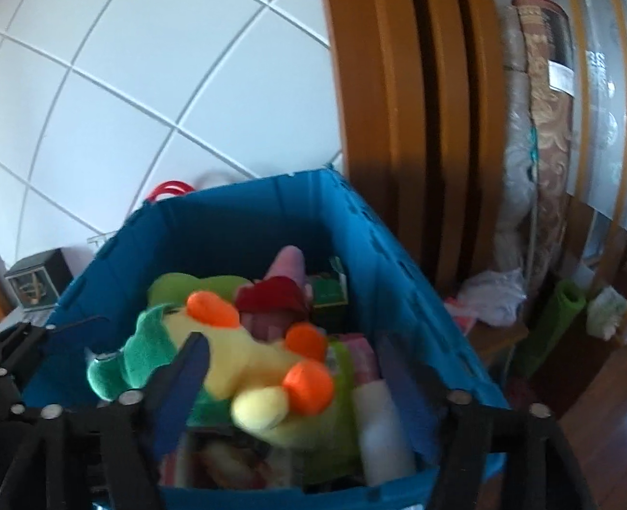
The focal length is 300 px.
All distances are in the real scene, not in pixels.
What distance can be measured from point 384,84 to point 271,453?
0.744 meters

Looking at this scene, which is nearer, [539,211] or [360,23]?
[360,23]

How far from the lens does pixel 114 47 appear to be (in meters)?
0.527

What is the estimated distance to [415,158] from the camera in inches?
27.18

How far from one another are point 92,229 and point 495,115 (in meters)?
1.270

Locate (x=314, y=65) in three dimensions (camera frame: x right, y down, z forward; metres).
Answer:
(0.010, -0.499, 0.674)

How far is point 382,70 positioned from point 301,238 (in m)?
0.454

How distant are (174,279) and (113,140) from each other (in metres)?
0.544

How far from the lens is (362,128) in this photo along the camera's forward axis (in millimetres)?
673

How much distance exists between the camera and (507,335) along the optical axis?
2.470 ft

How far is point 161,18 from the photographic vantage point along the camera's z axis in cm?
52.2

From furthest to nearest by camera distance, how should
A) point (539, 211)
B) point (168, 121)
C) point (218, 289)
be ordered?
point (539, 211) > point (168, 121) > point (218, 289)

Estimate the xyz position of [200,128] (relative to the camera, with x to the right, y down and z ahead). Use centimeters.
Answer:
(-29.8, -33.9, 70.5)

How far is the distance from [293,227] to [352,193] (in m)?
0.239

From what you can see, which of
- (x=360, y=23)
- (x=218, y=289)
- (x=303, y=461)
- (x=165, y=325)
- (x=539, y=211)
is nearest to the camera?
(x=165, y=325)

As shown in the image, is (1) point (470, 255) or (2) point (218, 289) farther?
(1) point (470, 255)

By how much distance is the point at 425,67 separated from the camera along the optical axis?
599 mm

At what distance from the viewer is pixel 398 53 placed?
551 millimetres

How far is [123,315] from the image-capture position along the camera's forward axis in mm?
373

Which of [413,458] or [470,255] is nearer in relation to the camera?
[413,458]

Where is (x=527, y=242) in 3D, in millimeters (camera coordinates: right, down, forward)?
(754, -43, 847)

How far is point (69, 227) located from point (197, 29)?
0.739 metres

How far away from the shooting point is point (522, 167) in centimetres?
72.1
